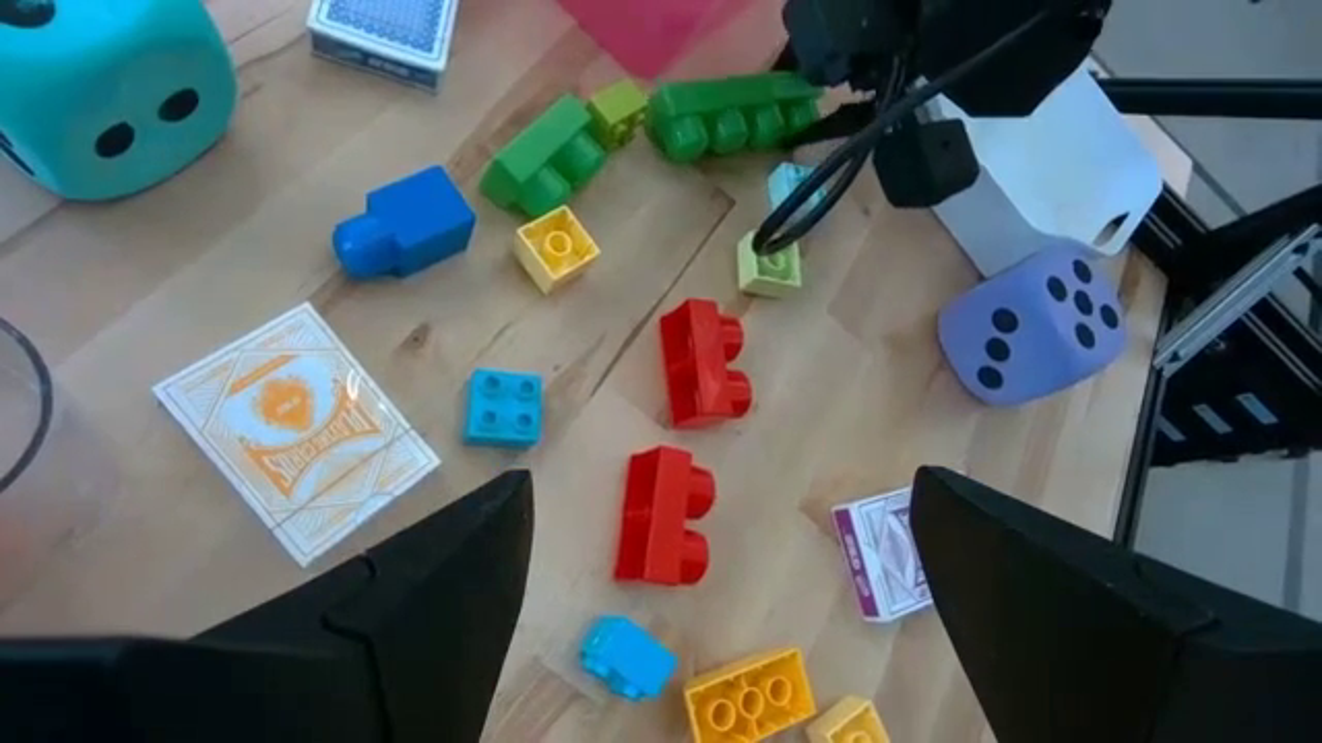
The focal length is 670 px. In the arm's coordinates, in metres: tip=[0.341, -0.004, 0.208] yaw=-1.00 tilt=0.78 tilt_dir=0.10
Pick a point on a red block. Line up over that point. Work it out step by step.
Red block: at (668, 486)
Where the gripper would land: (489, 564)
Gap right in the image ~ 0.075 m
Gap up in the image ~ 0.037 m
Image right, in the arm's axes = (cos(yaw), sin(yaw)) = (cos(-1.00), sin(-1.00)) = (0.540, -0.841)
Image up, in the arm's axes = (-sin(yaw), cos(yaw)) = (0.841, 0.540)
Move = gap right * image right + gap up * image up = 0.075 * (0.540, -0.841) + 0.037 * (0.841, 0.540) = (0.072, -0.043) m
New position = tip + move = (0.341, -0.004) + (0.072, -0.043) = (0.413, -0.047) m
Length of the move = sqrt(0.072**2 + (-0.043)**2) = 0.084 m
Lined up to begin with (within 0.02 m)? 0.084 >= 0.02, so no
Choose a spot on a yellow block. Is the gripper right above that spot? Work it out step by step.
Yellow block: at (750, 698)
Where the gripper would land: (489, 564)
Gap right in the image ~ 0.124 m
Gap up in the image ~ -0.060 m
Image right, in the arm's axes = (cos(yaw), sin(yaw)) = (cos(-1.00), sin(-1.00)) = (0.540, -0.841)
Image up, in the arm's axes = (-sin(yaw), cos(yaw)) = (0.841, 0.540)
Move = gap right * image right + gap up * image up = 0.124 * (0.540, -0.841) + (-0.060) * (0.841, 0.540) = (0.017, -0.137) m
New position = tip + move = (0.341, -0.004) + (0.017, -0.137) = (0.358, -0.141) m
Length of the move = sqrt(0.017**2 + (-0.137)**2) = 0.138 m
Lined up (within 0.02 m)? 0.138 >= 0.02, so no
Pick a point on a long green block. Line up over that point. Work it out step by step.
Long green block: at (732, 114)
Where the gripper would land: (489, 564)
Gap right in the image ~ 0.119 m
Gap up in the image ~ 0.267 m
Image right, in the arm's axes = (cos(yaw), sin(yaw)) = (cos(-1.00), sin(-1.00)) = (0.540, -0.841)
Image up, in the arm's axes = (-sin(yaw), cos(yaw)) = (0.841, 0.540)
Move = gap right * image right + gap up * image up = 0.119 * (0.540, -0.841) + 0.267 * (0.841, 0.540) = (0.289, 0.044) m
New position = tip + move = (0.341, -0.004) + (0.289, 0.044) = (0.630, 0.040) m
Length of the move = sqrt(0.289**2 + 0.044**2) = 0.292 m
Lined up to begin with (within 0.02 m)? 0.292 >= 0.02, so no
